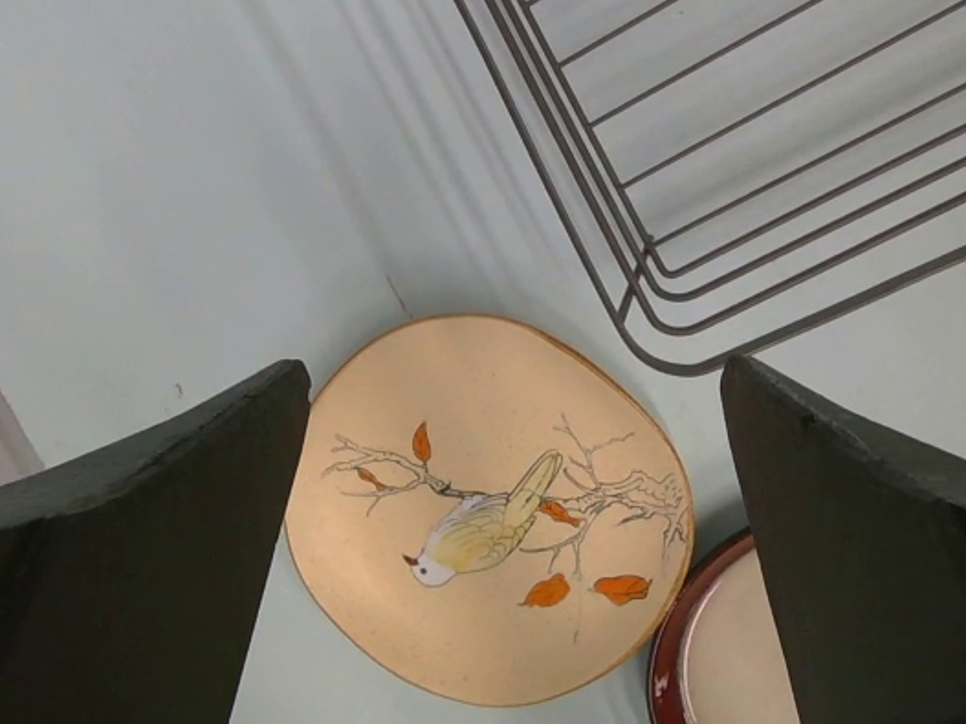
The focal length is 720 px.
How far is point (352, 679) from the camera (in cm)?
40.2
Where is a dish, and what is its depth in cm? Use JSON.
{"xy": [717, 660], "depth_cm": 36.1}
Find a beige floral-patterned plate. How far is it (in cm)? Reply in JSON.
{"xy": [492, 530], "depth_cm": 37.0}
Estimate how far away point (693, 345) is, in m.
0.347
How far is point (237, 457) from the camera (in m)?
0.113
